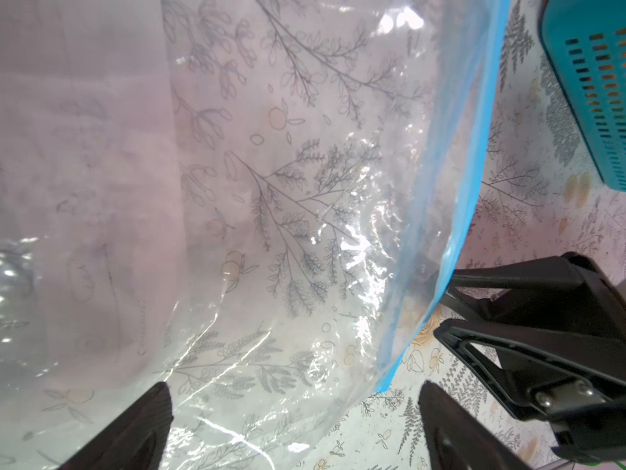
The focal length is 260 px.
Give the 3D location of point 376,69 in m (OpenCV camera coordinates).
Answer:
(0.034, -0.084, 0.149)

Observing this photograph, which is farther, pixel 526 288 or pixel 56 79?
pixel 526 288

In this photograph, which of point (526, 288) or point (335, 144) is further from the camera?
point (526, 288)

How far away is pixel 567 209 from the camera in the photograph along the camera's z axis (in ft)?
1.05

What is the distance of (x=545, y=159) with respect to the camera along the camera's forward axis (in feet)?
0.90

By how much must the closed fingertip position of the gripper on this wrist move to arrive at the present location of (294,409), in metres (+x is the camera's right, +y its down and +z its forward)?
(-0.005, 0.043, 0.062)

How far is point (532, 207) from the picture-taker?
10.81 inches

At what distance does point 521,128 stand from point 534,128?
24 mm

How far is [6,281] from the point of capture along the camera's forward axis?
0.265ft

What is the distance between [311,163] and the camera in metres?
0.14

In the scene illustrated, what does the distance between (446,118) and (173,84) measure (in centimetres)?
16.8

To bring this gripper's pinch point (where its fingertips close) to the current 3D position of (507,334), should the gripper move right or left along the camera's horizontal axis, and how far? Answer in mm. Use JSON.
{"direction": "right", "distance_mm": 104}

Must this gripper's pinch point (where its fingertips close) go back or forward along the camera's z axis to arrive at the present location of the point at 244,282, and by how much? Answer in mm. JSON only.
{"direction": "forward", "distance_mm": 34}

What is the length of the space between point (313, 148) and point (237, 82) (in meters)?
0.04

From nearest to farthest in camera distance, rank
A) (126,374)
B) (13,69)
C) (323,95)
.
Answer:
(13,69) → (126,374) → (323,95)

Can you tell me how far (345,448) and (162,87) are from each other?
0.744 ft

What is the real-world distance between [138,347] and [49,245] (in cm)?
4.9

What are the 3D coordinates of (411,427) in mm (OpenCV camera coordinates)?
(84, 155, 224)

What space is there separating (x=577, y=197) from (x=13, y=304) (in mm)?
484

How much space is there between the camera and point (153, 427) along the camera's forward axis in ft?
0.25

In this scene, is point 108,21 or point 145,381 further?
point 145,381

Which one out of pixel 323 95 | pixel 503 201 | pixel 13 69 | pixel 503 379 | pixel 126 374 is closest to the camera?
pixel 13 69

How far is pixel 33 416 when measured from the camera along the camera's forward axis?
89 mm

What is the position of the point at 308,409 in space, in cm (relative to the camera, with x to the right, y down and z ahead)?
(-0.3, 10.2, 15.9)

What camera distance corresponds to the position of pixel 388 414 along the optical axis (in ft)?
0.67

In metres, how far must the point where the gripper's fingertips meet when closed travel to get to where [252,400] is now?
0.06

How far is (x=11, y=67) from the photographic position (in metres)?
0.08
